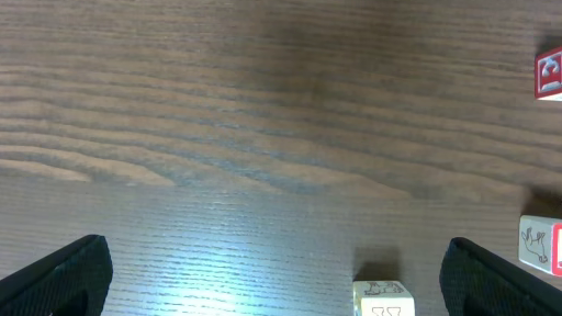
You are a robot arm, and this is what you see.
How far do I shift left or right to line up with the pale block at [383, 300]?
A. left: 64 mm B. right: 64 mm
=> B
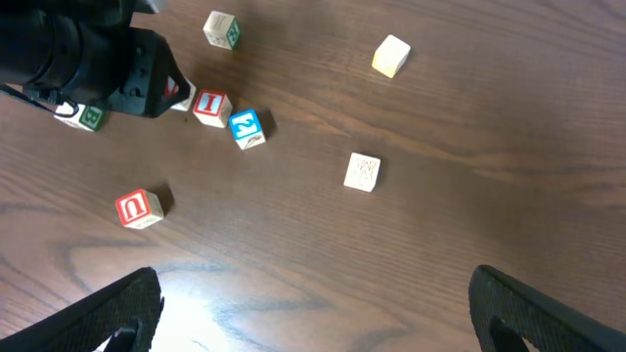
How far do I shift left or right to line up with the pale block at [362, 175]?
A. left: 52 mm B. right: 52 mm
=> B
